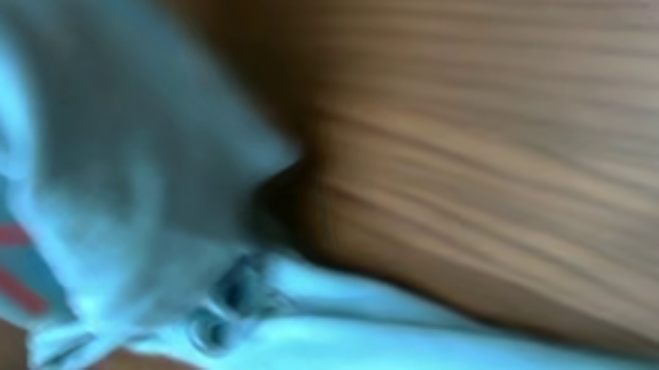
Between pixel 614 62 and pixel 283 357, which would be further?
pixel 283 357

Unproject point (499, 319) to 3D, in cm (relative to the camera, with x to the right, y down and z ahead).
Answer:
(6.4, 5.1, 27.7)

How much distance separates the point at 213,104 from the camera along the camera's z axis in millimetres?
263

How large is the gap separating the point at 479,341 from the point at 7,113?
180 mm

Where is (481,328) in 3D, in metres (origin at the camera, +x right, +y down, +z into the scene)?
(0.058, 0.055, 0.280)

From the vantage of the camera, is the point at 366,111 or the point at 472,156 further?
the point at 366,111

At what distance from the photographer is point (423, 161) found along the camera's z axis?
28.8 cm

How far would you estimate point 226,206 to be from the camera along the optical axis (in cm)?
28.2

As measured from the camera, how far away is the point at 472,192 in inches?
10.90

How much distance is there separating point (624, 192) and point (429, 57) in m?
0.086

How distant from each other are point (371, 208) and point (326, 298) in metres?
0.042

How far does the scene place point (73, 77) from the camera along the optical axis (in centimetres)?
21.6

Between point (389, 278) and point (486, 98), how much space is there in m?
0.085

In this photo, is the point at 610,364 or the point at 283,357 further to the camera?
the point at 283,357

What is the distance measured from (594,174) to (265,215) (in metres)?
0.148

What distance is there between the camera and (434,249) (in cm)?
29.0

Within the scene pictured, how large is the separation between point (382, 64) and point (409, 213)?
6.0cm

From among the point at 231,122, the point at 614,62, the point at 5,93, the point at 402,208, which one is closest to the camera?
the point at 5,93

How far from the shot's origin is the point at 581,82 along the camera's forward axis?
24.9 cm

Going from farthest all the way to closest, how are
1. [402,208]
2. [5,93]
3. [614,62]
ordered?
[402,208]
[614,62]
[5,93]

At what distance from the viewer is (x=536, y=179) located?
0.262 metres

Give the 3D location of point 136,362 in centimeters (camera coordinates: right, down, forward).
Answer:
(-11.2, 10.3, 41.6)

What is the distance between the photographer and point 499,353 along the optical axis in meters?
0.269
